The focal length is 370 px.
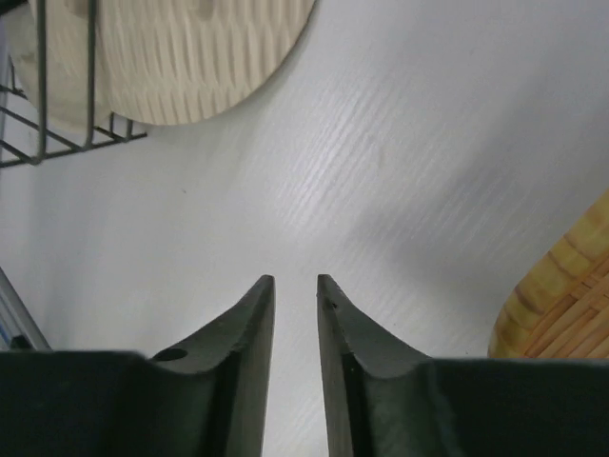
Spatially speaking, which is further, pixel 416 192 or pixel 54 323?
pixel 54 323

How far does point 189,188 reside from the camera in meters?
0.238

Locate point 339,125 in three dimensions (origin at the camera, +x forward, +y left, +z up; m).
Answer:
(0.172, -0.016, 0.049)

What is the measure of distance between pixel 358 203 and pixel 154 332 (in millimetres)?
208

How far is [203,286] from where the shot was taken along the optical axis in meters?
0.248

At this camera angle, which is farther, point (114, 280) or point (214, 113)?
point (114, 280)

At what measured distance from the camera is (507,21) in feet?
0.420

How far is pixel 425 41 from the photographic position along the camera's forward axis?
0.144 m

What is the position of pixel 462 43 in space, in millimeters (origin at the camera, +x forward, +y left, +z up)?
(137, -59, 70)

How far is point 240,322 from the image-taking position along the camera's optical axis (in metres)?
0.094

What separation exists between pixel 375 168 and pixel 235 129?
0.086 metres

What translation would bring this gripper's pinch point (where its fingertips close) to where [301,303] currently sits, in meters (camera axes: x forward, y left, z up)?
(0.053, -0.002, -0.019)

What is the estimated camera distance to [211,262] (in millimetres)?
239

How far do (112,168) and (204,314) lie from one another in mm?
136

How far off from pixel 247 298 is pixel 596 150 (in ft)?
0.402

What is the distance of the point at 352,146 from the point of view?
17.0 cm

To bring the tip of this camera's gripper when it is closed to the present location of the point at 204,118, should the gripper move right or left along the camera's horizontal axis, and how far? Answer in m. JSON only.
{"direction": "left", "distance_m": 0.053}

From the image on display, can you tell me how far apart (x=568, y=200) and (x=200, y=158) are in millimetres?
188

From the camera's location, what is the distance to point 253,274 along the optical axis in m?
0.219

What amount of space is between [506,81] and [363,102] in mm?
56

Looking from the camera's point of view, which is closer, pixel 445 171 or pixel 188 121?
pixel 445 171

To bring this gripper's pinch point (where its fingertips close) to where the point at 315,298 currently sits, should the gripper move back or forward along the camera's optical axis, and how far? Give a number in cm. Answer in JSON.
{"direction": "forward", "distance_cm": 4.8}

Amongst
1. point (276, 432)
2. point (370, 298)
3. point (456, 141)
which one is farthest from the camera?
point (276, 432)

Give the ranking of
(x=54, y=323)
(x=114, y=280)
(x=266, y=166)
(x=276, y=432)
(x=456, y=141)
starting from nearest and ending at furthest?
(x=456, y=141) → (x=266, y=166) → (x=276, y=432) → (x=114, y=280) → (x=54, y=323)

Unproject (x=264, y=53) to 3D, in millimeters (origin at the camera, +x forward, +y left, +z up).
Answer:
(184, 20, 88)

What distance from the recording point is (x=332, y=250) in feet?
0.609

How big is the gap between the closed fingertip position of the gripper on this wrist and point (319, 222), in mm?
47
